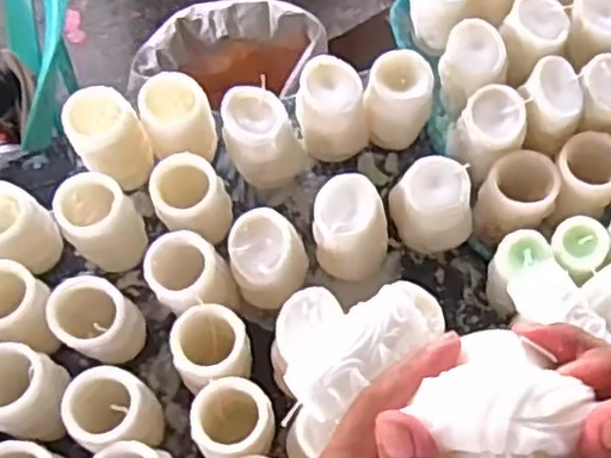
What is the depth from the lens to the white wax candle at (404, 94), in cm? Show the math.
Edges: (399, 50), (399, 151)
Real size across the line of sight ≈ 10.3 cm
Apparent size = 151 − 50 = 101 px
Focal length ≈ 760 px
Distance = focal length × real size / apparent size = 760 × 10.3 / 101 = 77.5 cm
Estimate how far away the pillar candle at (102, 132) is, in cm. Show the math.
Edges: (79, 89), (138, 188)
Real size across the line of sight ≈ 11.1 cm
Apparent size = √((138 − 79)² + (188 − 89)²) = 115 px
Distance = focal length × real size / apparent size = 760 × 11.1 / 115 = 73.4 cm
